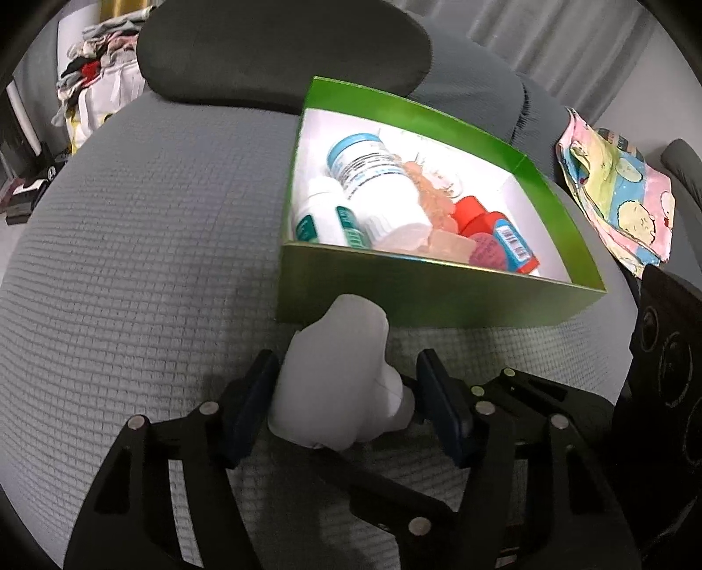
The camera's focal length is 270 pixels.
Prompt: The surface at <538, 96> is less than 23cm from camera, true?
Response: No

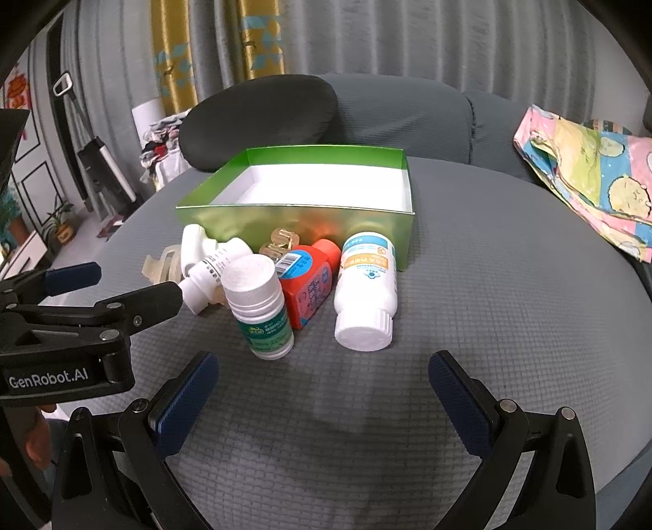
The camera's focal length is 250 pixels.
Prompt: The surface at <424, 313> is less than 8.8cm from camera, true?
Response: No

